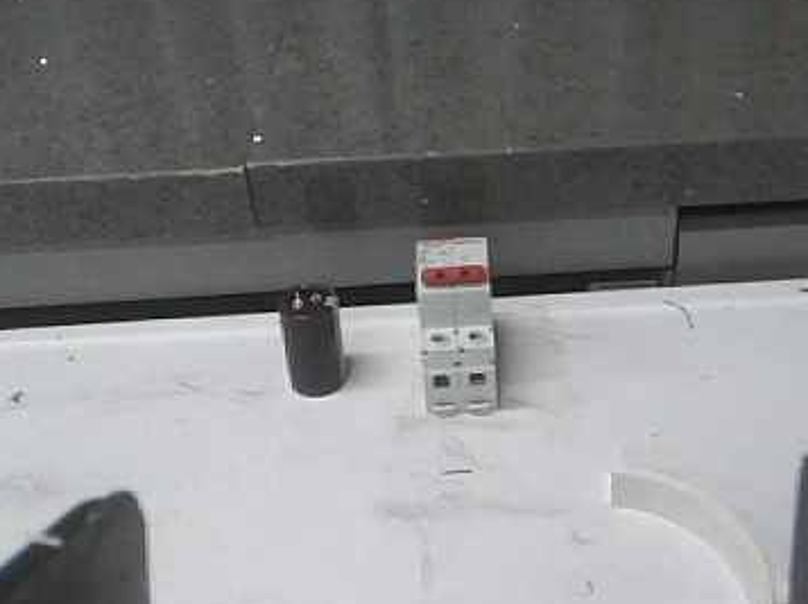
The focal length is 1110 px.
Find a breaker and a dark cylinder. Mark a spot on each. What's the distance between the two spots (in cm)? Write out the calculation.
Breaker: pixel (451, 268), depth ~ 52.3 cm
Dark cylinder: pixel (306, 308), depth ~ 53.8 cm
Gap in the image plane ~ 7.3 cm
Depth gap = 53.8 - 52.3 = 1.5 cm
Distance = sqrt(gap in the image plane**2 + depth gap**2) = sqrt(7.3**2 + 1.5**2) = 7.5 cm
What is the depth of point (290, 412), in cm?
55.5
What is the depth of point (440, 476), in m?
0.512
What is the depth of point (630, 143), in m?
0.567
